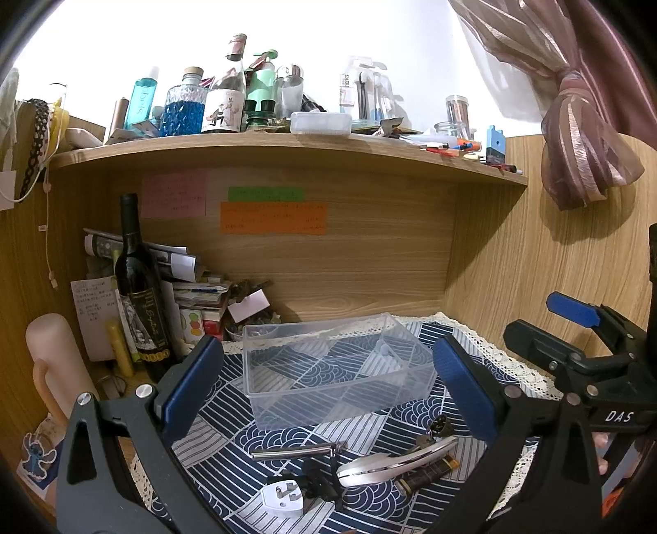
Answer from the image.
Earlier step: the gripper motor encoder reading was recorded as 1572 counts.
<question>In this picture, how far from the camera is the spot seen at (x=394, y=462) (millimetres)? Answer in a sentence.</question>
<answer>As far as I can tell, the spot seen at (x=394, y=462) is 189 millimetres from the camera.</answer>
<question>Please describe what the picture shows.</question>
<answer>The picture shows a wooden corner desk with a clear container, a dark bottle, papers and a plug on and around a patterned cloth, beneath a curved shelf crowded with bottles and jars, with black and blue gripper parts in the foreground.</answer>
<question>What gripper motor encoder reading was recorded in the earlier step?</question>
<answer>1572 counts</answer>
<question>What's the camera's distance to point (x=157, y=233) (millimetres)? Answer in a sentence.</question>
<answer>From the lens, point (x=157, y=233) is about 420 millimetres away.</answer>
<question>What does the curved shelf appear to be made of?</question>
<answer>The curved shelf appears to be made of wood or a wood-effect board.</answer>
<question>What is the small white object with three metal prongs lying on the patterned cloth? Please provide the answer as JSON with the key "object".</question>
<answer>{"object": "power plug"}</answer>
